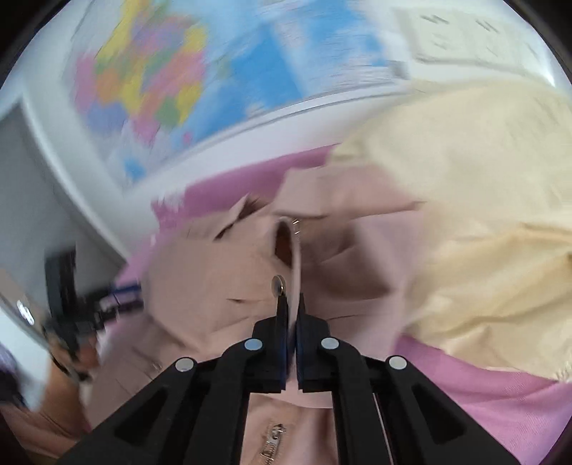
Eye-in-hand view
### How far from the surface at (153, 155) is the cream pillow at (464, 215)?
63.1 centimetres

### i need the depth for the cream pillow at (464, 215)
12.6 centimetres

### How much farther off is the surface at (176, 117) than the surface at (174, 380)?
30.4 centimetres

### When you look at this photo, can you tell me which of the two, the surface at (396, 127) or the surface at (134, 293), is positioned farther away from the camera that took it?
the surface at (134, 293)

